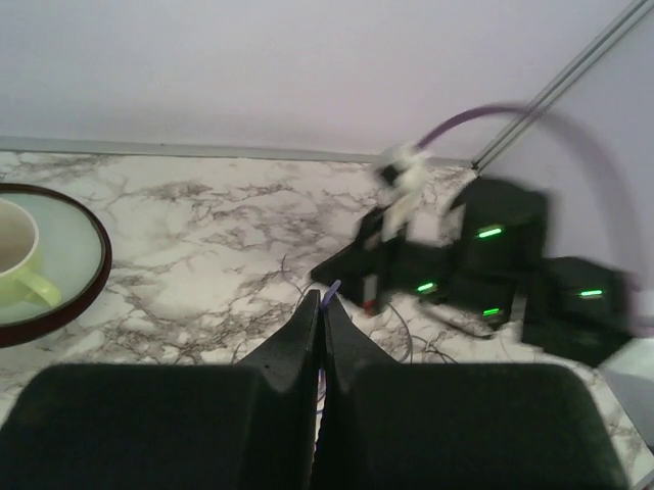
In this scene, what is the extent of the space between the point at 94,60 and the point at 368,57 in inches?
15.86

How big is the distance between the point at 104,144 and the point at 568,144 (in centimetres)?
92.3

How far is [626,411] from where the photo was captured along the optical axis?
82.6 centimetres

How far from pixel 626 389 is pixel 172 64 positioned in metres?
1.039

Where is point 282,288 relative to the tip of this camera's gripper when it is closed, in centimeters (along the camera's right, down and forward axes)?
(-5.8, 4.4, 43.8)

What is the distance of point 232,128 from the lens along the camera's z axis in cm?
68.8

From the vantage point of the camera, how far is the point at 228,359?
19.63 inches

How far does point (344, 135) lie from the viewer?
0.803 metres

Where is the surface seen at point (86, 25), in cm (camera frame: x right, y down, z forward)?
(-28.8, -26.6, 47.5)

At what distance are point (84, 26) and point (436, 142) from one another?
71.6cm

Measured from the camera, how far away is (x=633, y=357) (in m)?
0.295

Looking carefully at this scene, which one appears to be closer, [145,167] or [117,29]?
[117,29]

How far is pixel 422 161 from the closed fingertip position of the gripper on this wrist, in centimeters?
24.8

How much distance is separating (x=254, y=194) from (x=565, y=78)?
72.2cm

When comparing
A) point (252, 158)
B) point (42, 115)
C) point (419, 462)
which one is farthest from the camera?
point (252, 158)

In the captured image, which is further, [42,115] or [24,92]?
[42,115]

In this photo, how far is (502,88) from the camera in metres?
0.839

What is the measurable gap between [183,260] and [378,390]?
0.549 meters

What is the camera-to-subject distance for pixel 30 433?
0.099 ft

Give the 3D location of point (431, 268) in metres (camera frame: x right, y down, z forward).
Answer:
(0.093, 0.020, 0.355)

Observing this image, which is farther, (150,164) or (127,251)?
(150,164)

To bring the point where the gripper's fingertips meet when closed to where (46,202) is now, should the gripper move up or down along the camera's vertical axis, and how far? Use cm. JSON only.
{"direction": "up", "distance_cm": 7.1}

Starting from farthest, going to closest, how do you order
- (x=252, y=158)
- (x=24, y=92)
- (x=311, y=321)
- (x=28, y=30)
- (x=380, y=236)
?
(x=252, y=158), (x=24, y=92), (x=28, y=30), (x=380, y=236), (x=311, y=321)

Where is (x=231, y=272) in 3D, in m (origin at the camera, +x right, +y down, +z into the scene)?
(-0.135, 0.036, 0.567)

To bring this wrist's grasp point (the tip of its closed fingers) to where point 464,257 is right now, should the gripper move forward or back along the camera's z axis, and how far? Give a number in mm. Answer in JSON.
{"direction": "forward", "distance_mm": 157}

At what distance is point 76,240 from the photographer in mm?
474

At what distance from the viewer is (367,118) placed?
2.570 ft
